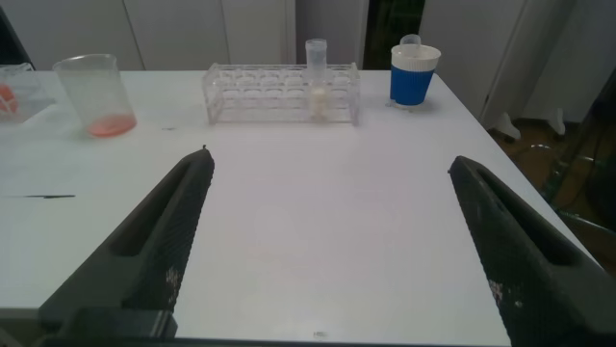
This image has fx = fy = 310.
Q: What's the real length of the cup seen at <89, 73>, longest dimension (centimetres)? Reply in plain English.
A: The maximum extent of the cup seen at <89, 73> is roughly 11.9 centimetres.
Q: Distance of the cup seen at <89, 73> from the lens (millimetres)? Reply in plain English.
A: The cup seen at <89, 73> has a depth from the camera of 420 millimetres.
